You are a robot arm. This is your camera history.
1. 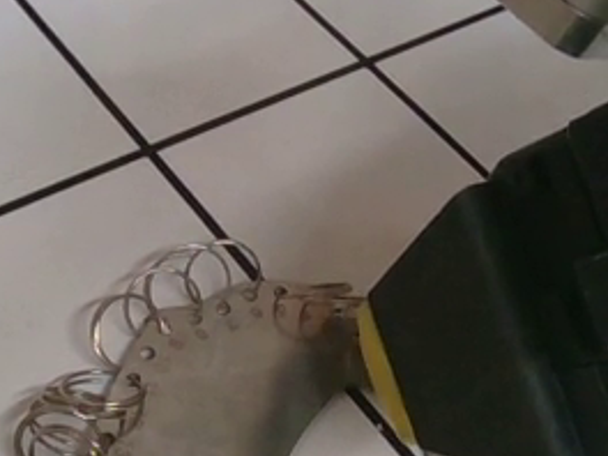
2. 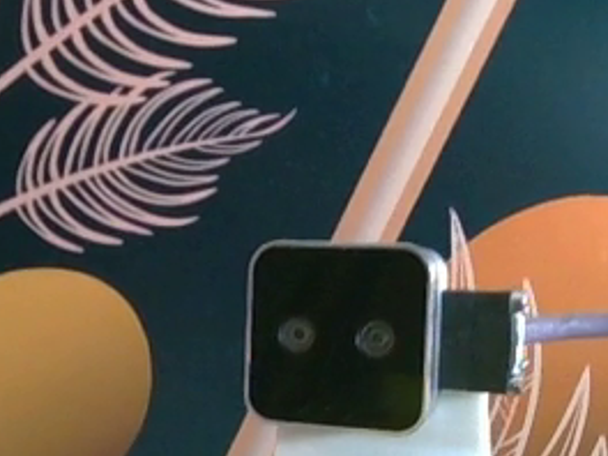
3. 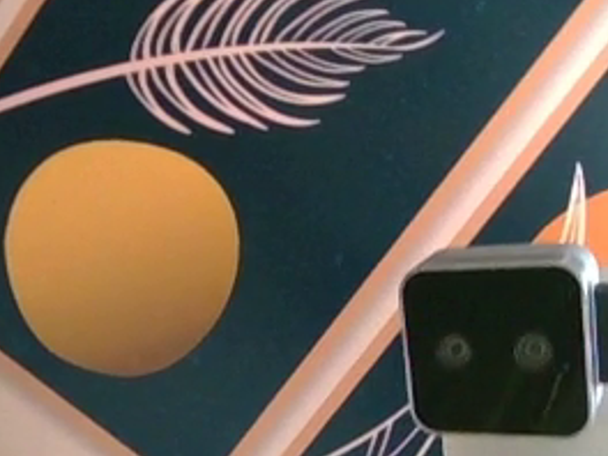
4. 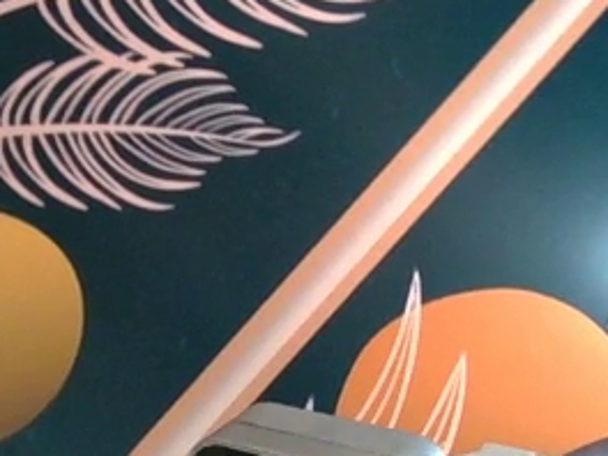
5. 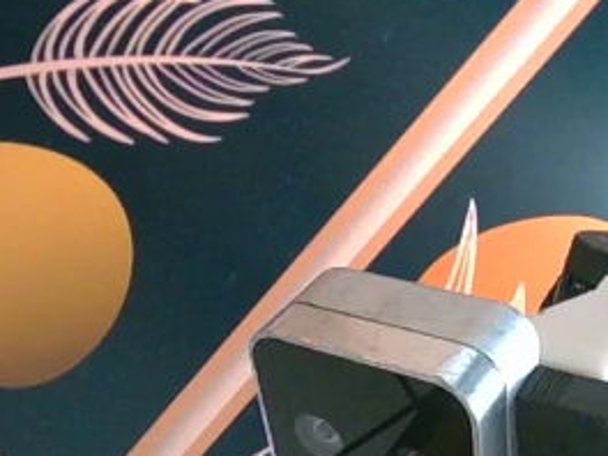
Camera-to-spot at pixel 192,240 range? Estimated at 64.8 cm.
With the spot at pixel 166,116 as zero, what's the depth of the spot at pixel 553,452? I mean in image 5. Around -50.0 cm, I think.
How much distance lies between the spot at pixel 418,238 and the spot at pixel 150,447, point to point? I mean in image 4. Roughly 24.7 cm.
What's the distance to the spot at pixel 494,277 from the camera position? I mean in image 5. Roughly 66.3 cm.
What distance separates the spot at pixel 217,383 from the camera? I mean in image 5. About 65.3 cm from the camera.
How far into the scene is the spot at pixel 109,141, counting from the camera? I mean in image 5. Depth: 64.1 cm.
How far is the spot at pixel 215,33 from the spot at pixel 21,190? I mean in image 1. Roughly 10.8 cm.
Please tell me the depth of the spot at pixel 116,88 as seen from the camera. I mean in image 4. Looks like 64.8 cm.
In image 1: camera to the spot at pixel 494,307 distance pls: I'd say 18.3 cm.
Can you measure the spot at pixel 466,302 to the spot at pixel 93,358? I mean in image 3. My estimate is 50.9 cm.
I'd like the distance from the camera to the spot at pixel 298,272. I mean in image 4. The spot at pixel 298,272 sits about 66.2 cm away.
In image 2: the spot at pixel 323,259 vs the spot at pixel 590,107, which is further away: The spot at pixel 590,107 is further away.
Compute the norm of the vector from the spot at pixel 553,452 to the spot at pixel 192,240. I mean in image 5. Roughly 52.0 cm in a straight line.
